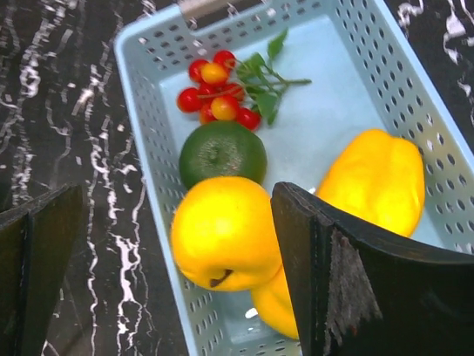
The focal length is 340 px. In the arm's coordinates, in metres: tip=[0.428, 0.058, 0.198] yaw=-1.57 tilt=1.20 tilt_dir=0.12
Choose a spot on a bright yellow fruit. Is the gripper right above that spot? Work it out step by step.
Bright yellow fruit: at (225, 243)
Going straight down, the gripper lands at: (212, 209)
Error right in the picture: about 0.007 m
Error up in the picture: about -0.021 m
Picture right, in the arm's axes = (cos(yaw), sin(yaw)) = (cos(-1.57), sin(-1.57)) = (0.001, -1.000)
Picture up, in the arm's axes = (-sin(yaw), cos(yaw)) = (1.000, 0.001)
Move = error right * picture right + error up * picture up = 0.007 * (0.001, -1.000) + (-0.021) * (1.000, 0.001) = (-0.021, -0.007) m
Target = tip + move = (0.428, 0.058) + (-0.021, -0.007) = (0.407, 0.051) m
Distance to move = sqrt((-0.021)^2 + (-0.007)^2) = 0.022 m
Lined up (within 0.02 m)? 0.022 >= 0.02, so no
